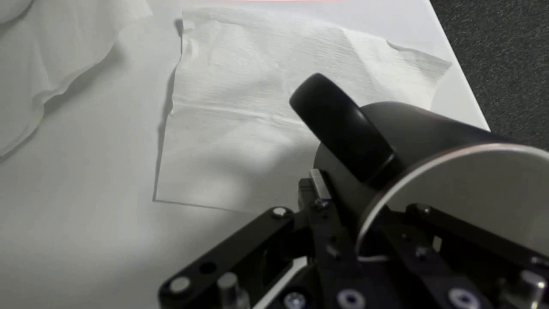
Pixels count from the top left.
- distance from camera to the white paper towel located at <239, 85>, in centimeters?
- Around 21.3 cm.
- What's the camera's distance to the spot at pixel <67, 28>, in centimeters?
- 18.3 cm from the camera.
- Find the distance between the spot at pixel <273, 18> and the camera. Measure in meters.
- About 0.202 m from the camera.
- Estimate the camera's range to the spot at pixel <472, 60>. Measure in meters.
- Looks like 1.138 m.
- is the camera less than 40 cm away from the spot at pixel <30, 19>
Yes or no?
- Yes
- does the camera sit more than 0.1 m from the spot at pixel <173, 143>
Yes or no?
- Yes
